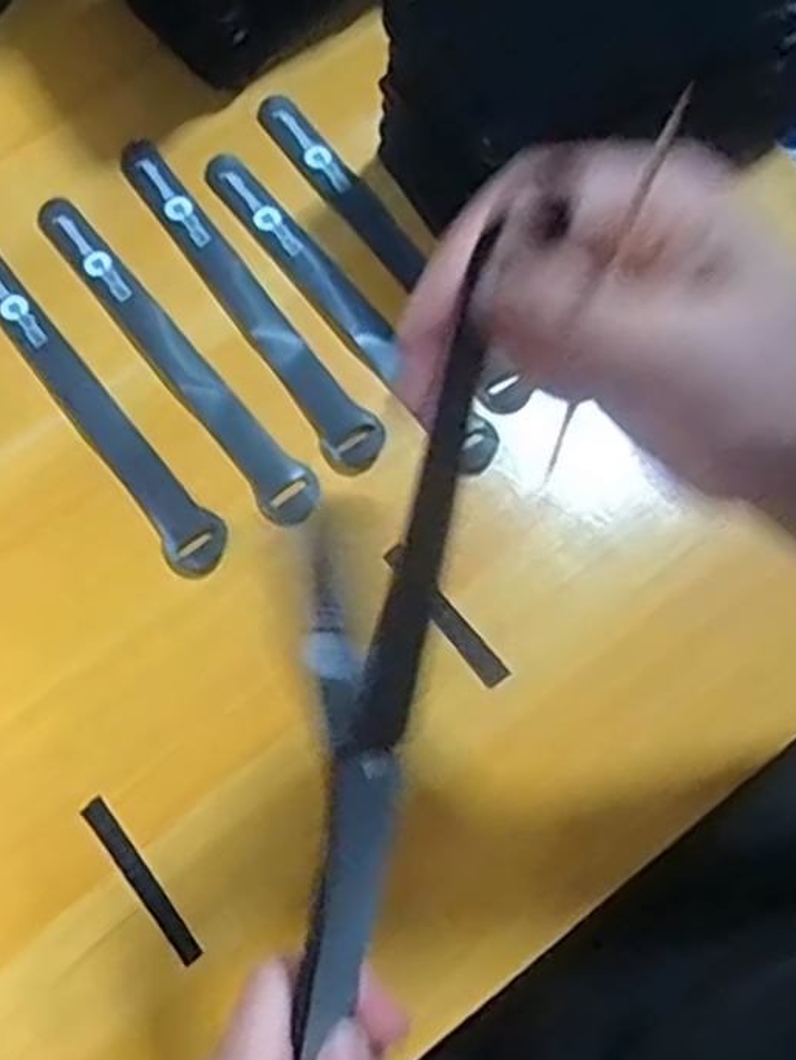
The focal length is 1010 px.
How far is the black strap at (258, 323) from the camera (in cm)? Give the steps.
Opposite edges: (122, 156), (372, 465)
Actual size: about 18.2 cm
Size in pixels = sqrt((372 - 122)^2 + (465 - 156)^2) = 397 px
Distance = focal length * actual size / size in pixels = 1010 * 18.2 / 397 = 46.3 cm
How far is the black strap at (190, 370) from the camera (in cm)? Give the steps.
Opposite edges: (39, 213), (308, 517)
Actual size: about 18.3 cm
Size in pixels = sqrt((308 - 39)^2 + (517 - 213)^2) = 406 px
Distance = focal length * actual size / size in pixels = 1010 * 18.3 / 406 = 45.5 cm
